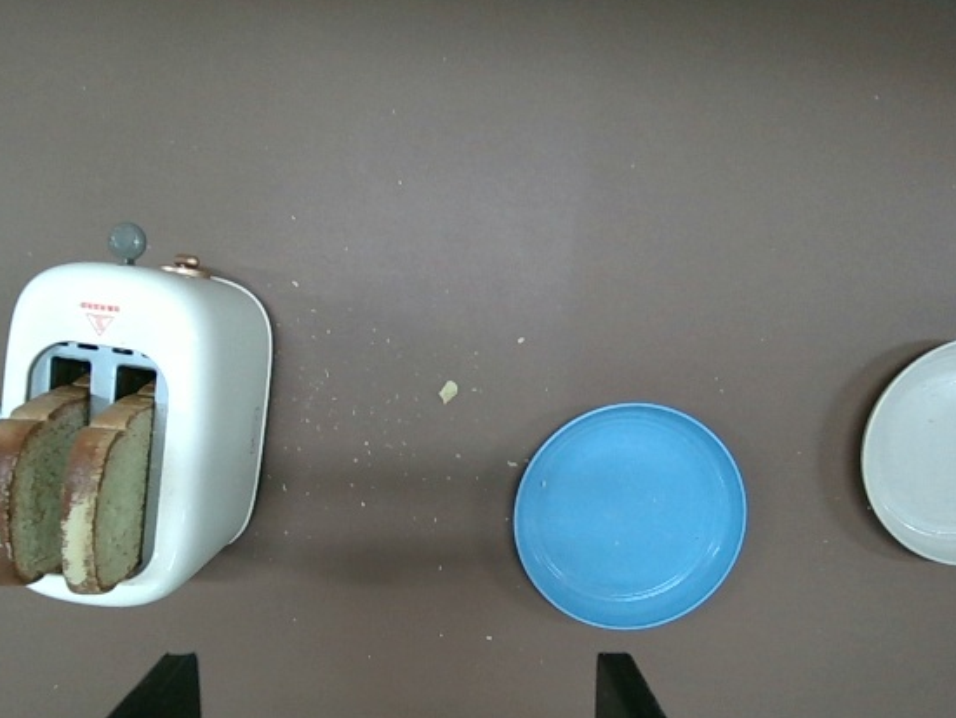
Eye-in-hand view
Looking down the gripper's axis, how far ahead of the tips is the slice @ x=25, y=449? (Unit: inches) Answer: About 7.9in.
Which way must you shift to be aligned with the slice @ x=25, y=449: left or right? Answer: Left.
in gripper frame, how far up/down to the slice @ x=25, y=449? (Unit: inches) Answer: 1.0in up.
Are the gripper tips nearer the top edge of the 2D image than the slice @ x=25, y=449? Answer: No.
